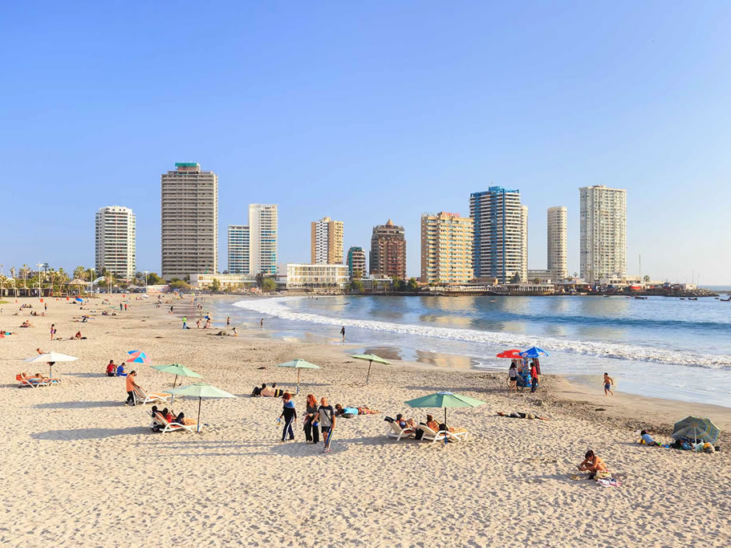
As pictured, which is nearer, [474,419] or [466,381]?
[474,419]

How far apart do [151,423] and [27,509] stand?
16.9 feet

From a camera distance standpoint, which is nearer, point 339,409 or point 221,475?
point 221,475

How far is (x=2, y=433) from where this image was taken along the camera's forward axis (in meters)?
13.0

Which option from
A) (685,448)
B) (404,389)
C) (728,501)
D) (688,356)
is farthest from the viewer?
(688,356)

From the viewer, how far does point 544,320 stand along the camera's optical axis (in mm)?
73304

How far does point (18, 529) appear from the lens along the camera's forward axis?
26.2 ft

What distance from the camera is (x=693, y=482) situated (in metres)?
10.7

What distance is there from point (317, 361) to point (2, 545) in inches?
843

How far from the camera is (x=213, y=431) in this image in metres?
13.7

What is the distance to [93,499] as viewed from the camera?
922 cm

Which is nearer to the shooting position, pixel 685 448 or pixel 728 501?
pixel 728 501

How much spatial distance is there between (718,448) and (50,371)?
2273 centimetres

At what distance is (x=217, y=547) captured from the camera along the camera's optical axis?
299 inches

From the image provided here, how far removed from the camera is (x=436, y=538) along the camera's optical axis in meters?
8.01

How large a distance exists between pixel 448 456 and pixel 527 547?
4.46 meters

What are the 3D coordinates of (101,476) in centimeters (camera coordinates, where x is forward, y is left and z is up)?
(1036, 539, -414)

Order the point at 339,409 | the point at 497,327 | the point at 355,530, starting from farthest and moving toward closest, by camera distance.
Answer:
the point at 497,327
the point at 339,409
the point at 355,530

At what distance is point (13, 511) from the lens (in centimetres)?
865

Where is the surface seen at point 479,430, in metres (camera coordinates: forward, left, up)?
(14.45, -3.24, -4.46)

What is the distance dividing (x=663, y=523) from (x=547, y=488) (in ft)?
6.83

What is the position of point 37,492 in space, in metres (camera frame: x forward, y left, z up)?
(9.49, 6.14, -4.10)

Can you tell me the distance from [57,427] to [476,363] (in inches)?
842
